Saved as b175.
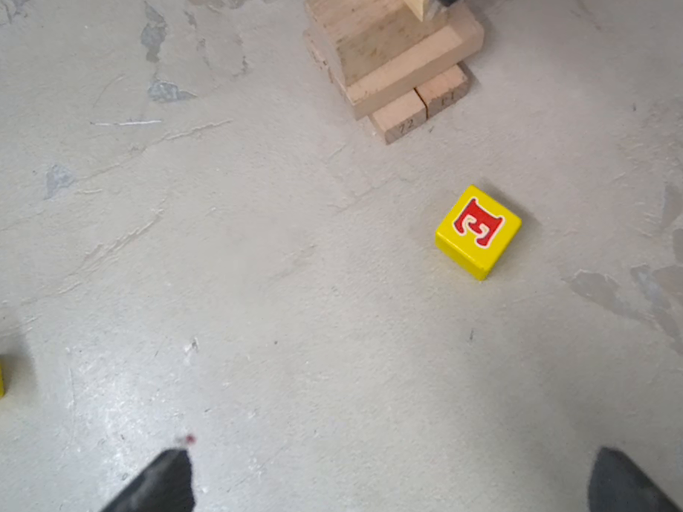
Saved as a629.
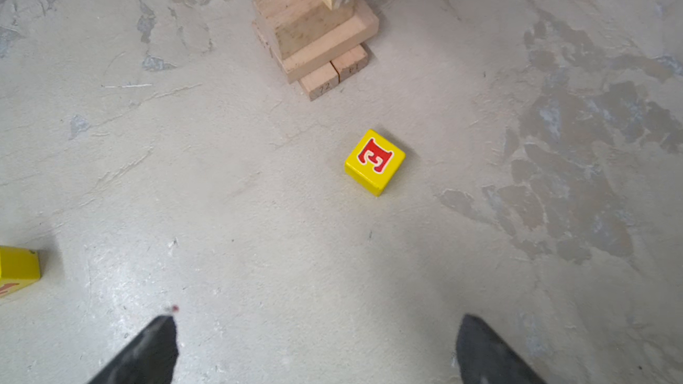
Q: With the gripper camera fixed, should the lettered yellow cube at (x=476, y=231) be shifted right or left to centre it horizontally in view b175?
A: left
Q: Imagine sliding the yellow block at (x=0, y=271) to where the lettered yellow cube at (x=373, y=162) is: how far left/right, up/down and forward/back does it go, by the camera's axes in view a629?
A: right by 8.6 in, up by 2.3 in, forward by 0.8 in
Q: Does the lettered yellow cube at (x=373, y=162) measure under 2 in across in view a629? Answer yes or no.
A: yes
